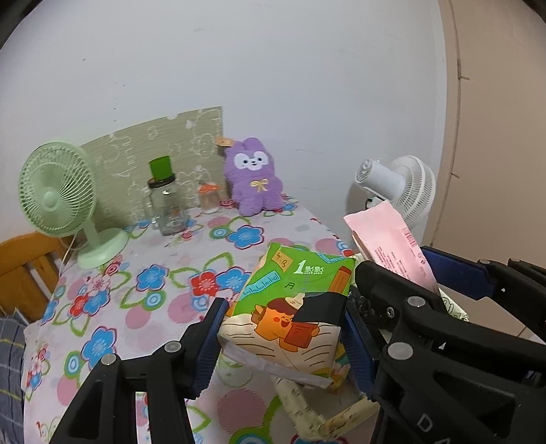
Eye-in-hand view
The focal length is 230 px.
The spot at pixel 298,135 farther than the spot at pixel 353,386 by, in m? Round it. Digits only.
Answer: 0.50
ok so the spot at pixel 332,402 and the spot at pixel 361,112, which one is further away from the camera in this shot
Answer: spot at pixel 361,112
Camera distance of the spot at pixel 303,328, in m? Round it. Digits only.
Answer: 0.09
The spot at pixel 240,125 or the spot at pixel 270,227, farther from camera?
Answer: spot at pixel 240,125
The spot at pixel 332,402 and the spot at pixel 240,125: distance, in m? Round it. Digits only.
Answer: 0.66
